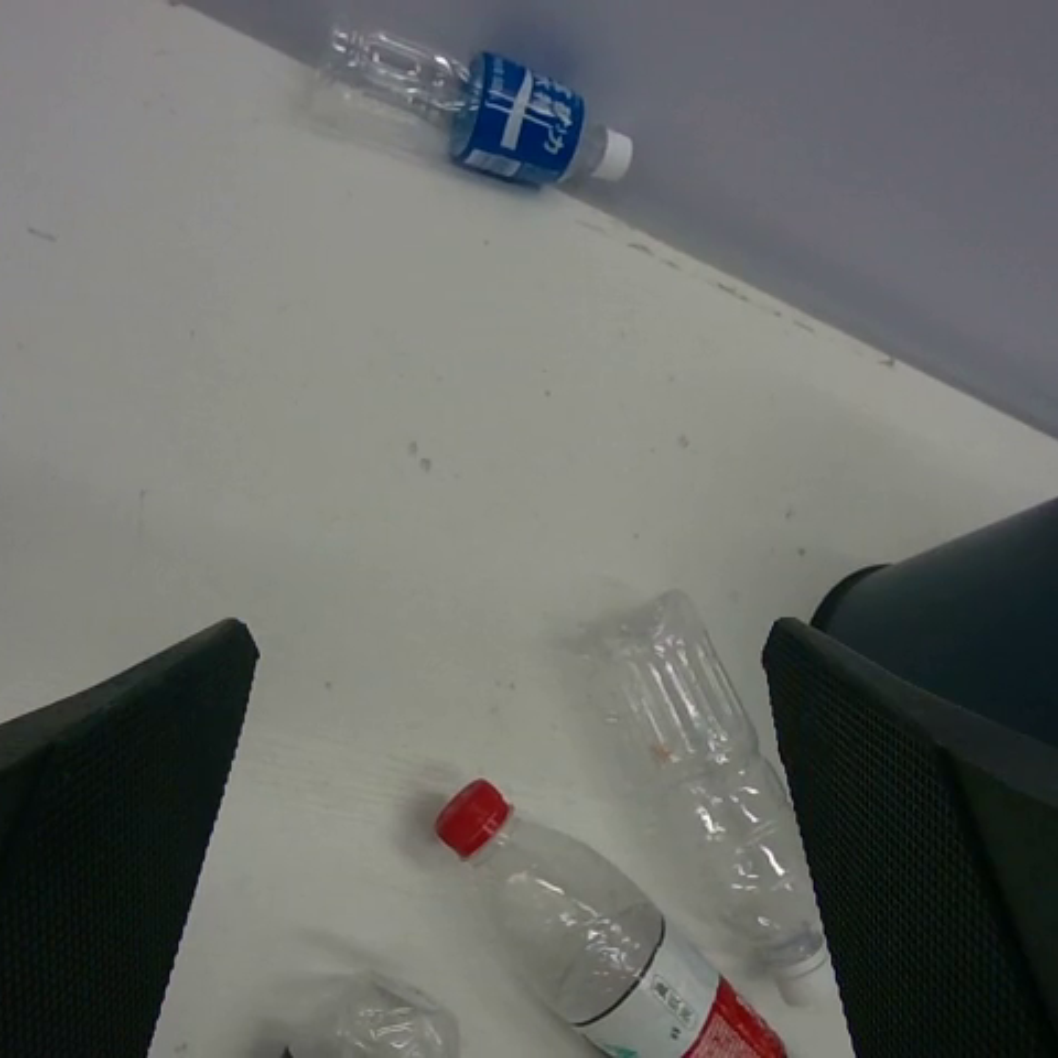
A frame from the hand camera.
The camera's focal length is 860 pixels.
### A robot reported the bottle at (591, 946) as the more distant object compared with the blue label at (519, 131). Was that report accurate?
no

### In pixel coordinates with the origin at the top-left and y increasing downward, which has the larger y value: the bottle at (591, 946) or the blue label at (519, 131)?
the bottle

